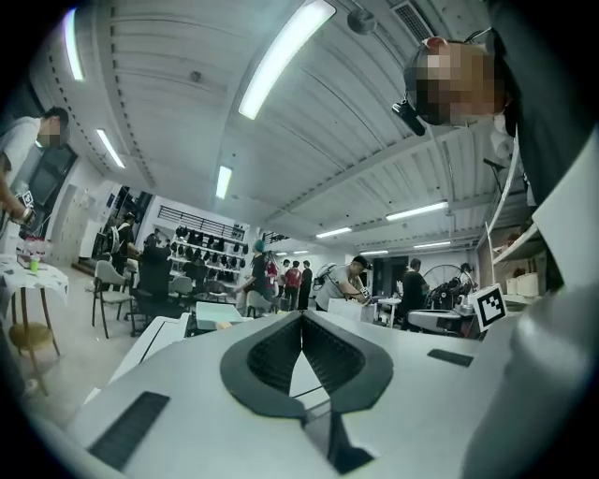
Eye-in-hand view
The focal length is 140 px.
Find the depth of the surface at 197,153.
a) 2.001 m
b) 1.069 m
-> a
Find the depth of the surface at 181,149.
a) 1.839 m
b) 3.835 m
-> a
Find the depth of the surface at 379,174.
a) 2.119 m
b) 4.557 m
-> a
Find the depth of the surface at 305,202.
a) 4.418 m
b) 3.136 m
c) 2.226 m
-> b
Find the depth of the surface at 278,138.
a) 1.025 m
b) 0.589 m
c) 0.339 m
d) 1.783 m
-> d
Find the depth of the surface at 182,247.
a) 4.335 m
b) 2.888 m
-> b
